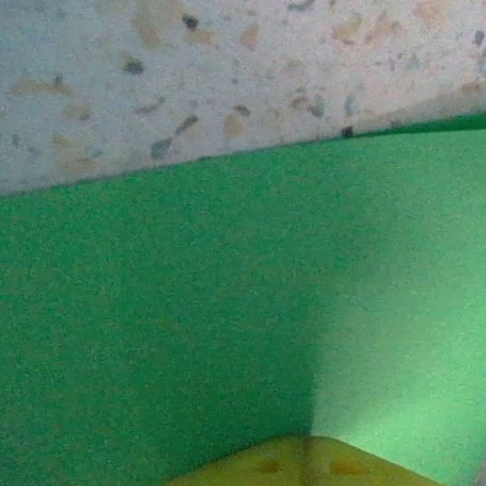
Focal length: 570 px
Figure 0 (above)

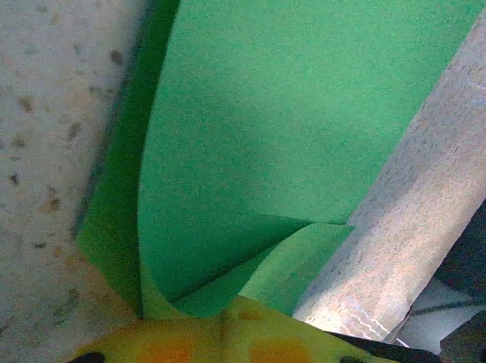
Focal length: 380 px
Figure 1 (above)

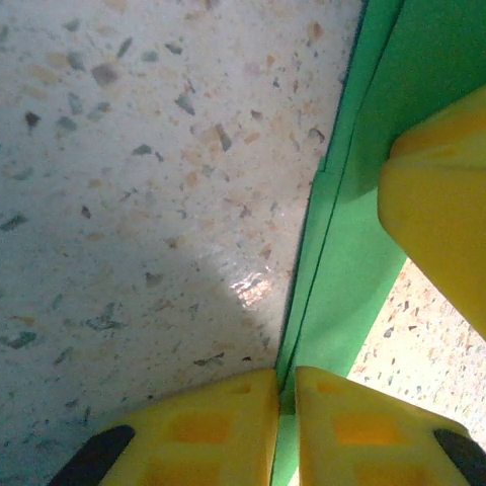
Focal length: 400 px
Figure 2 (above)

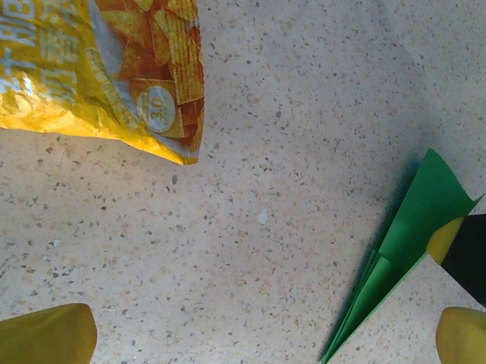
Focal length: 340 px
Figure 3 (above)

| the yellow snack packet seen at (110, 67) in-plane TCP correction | 6.4 cm left, then 5.7 cm up |
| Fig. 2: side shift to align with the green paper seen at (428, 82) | 3.5 cm right |
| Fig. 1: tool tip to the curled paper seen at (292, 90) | 5.7 cm |
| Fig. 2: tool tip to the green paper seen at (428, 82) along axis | 3.4 cm |
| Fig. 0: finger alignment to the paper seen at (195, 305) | 1.3 cm left, then 3.9 cm up |
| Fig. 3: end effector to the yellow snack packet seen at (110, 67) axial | 8.1 cm |
